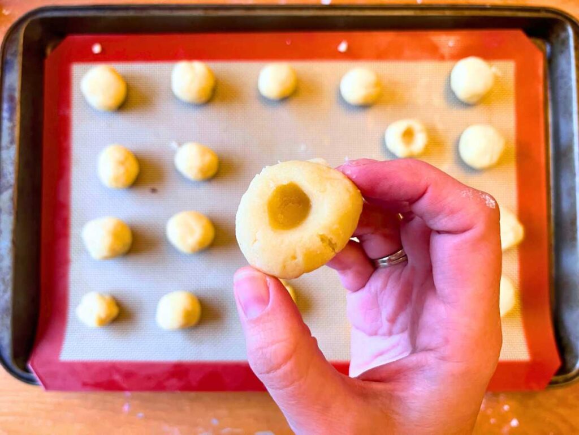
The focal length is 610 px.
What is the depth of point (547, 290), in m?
0.476
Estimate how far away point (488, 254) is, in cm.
30.3
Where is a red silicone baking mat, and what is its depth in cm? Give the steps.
Position in the image: (306, 55)
Edge pixels: (42, 230), (545, 144)
Size in pixels = sqrt((545 - 42)^2 + (230 - 144)^2) = 510 px
Real size: about 40.5 cm
Distance = focal length * real size / size in pixels = 610 * 40.5 / 510 = 48.4 cm
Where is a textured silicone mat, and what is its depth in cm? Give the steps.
Position in the image: (241, 161)
Edge pixels: (43, 303), (539, 84)
Size in pixels = sqrt((539 - 43)^2 + (303 - 84)^2) = 542 px
Real size: about 43.5 cm
Distance = focal length * real size / size in pixels = 610 * 43.5 / 542 = 49.0 cm
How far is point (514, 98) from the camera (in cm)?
48.9
